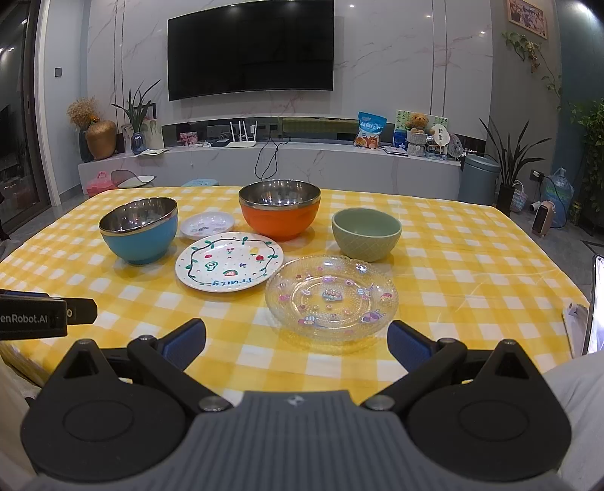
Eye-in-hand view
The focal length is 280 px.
**Using depth, how far is the spot at (199, 144) from the spot at (532, 310)?
Options: 2.10 m | 1.24 m**
2.10 m

**Using depth, how far is the spot at (512, 121) from the spot at (312, 42)?
Options: 1.06 m | 1.50 m**
1.50 m

**Using depth, how far is the spot at (132, 164) from the spot at (212, 202)?
Options: 1.05 m | 2.87 m | 1.74 m**
1.74 m

**i need the depth for the spot at (212, 202)
Options: 0.41 m | 0.29 m | 0.58 m | 0.20 m**
0.58 m

**From this vantage point, how far off is the spot at (132, 164)?
Options: 1.82 m | 1.23 m**
1.82 m

**Quick sanity check: the spot at (512, 121) more than 0.57 m out from the camera?
Options: No | Yes**
Yes

